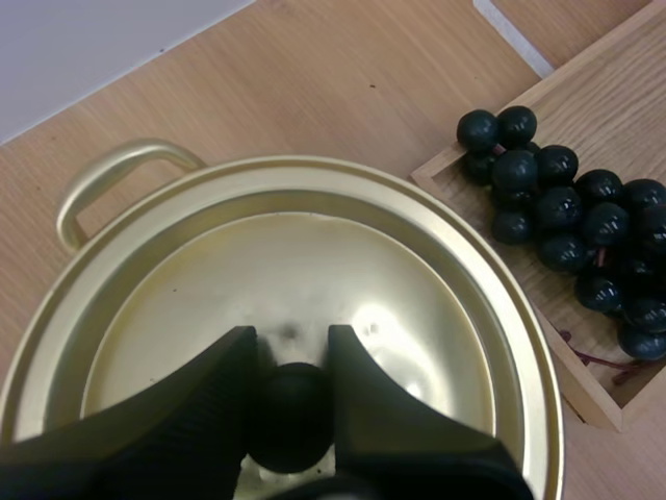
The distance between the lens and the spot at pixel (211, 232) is 14.4 centimeters.
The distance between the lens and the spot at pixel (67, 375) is 12.7 centimeters.
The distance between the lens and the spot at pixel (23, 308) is 19.8 centimeters.
